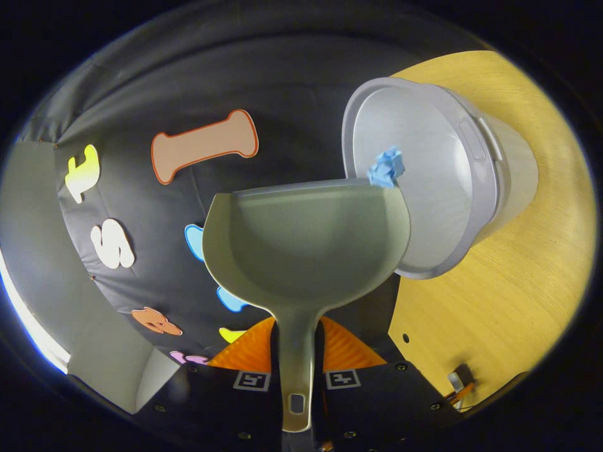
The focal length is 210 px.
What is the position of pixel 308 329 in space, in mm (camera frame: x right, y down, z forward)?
(5, 76, 114)

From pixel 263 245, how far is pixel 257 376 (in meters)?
0.13

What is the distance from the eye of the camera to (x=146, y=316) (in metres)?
0.54

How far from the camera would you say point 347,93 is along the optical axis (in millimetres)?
481

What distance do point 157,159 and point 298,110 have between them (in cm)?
42.5

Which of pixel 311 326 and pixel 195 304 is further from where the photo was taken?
pixel 195 304

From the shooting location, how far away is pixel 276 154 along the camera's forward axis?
1.634ft

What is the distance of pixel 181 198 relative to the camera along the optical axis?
1.507 ft

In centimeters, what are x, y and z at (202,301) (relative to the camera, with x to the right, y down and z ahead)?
(-31.3, 27.2, 54.0)

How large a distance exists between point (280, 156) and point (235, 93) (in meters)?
0.27

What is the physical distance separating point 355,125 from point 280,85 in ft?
1.30

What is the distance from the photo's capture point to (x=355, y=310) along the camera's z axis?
631 millimetres

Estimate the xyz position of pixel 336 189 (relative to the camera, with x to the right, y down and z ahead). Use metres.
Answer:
(0.033, -0.038, 0.179)

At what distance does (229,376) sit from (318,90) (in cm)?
69.1

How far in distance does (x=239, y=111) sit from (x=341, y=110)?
293 millimetres

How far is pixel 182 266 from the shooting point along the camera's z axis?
503mm

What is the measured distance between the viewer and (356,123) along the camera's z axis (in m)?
0.25

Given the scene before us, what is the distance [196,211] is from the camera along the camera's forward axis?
1.560ft

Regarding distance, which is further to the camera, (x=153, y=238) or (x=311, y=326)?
(x=153, y=238)

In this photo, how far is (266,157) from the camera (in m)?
0.49
